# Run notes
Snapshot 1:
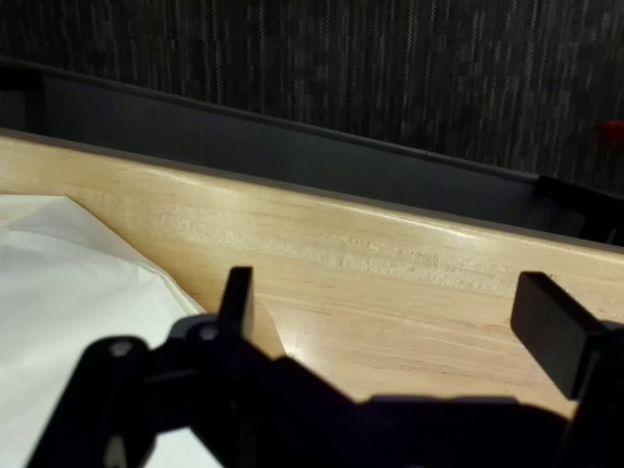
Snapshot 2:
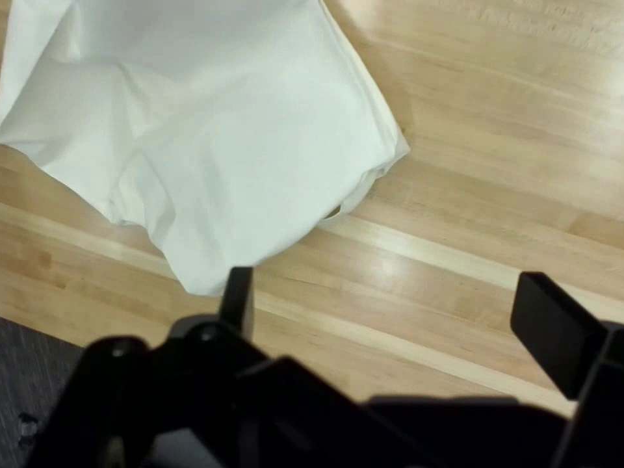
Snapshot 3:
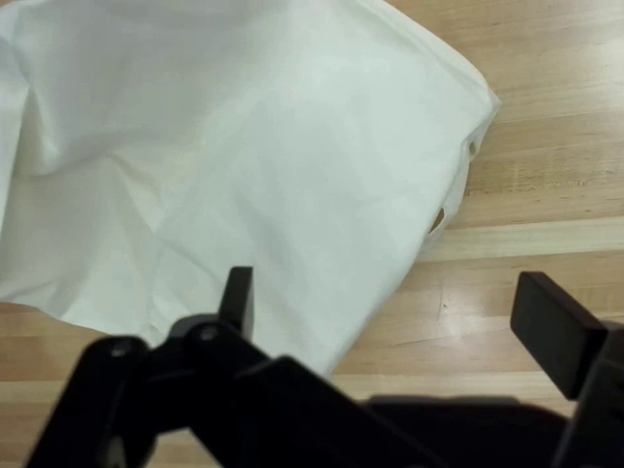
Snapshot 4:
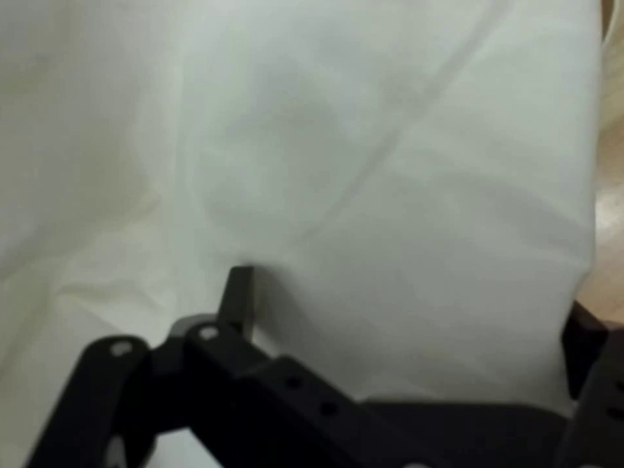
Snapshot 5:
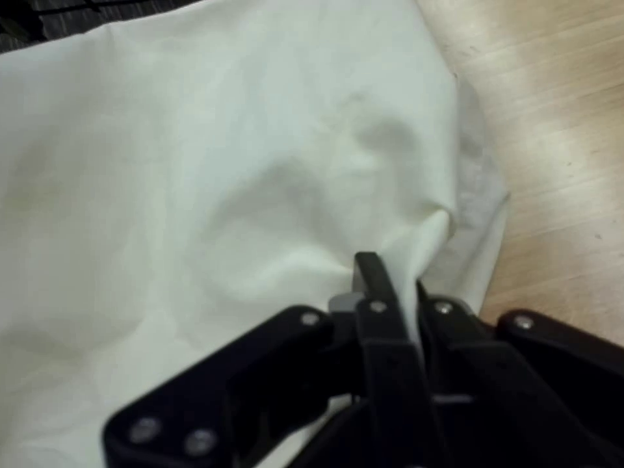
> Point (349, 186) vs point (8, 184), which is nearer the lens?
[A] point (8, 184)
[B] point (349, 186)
[B]
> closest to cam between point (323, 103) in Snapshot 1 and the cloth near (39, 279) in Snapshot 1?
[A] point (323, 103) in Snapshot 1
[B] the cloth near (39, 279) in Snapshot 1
[B]
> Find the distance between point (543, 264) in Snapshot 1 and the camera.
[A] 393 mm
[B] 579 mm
[A]
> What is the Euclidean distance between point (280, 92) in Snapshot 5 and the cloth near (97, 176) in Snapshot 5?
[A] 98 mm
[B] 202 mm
[A]
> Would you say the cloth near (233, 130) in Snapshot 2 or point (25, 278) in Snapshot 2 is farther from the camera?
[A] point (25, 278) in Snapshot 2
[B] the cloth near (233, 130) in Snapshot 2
[A]
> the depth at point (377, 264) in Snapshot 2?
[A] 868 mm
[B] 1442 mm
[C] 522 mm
[C]
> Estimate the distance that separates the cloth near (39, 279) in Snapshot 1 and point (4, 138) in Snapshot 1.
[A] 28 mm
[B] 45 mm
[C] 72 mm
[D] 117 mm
[D]
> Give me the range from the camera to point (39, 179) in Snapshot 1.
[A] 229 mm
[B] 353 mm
[B]
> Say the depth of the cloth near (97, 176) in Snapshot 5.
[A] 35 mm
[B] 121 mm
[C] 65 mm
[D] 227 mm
[D]
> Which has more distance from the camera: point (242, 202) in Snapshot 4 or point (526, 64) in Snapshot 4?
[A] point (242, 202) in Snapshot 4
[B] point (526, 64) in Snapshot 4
[A]
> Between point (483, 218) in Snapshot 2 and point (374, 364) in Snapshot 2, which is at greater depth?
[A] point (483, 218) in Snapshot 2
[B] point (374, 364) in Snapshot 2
[B]
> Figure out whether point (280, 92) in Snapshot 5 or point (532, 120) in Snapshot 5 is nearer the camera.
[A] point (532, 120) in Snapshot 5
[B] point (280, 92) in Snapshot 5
[B]
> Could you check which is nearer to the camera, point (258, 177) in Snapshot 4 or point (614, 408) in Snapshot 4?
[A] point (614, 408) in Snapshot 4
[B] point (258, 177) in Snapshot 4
[A]
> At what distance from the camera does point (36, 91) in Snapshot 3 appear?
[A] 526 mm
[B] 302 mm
[B]
